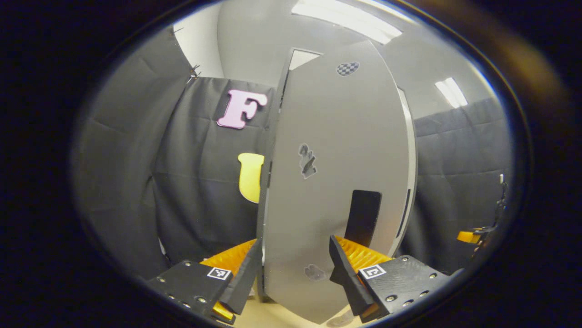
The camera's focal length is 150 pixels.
Q1. Say the depth of the spot at <260, 63>. Answer in cm.
A1. 177.8 cm

Q2. Say the depth of the spot at <233, 258>. Answer in cm.
A2. 9.1 cm

Q3. Say the depth of the spot at <166, 183>. Answer in cm.
A3. 57.3 cm

Q4. Say the depth of the spot at <229, 63>. Answer in cm.
A4. 173.9 cm

Q5. Say the depth of the spot at <234, 244>. Answer in cm.
A5. 71.6 cm

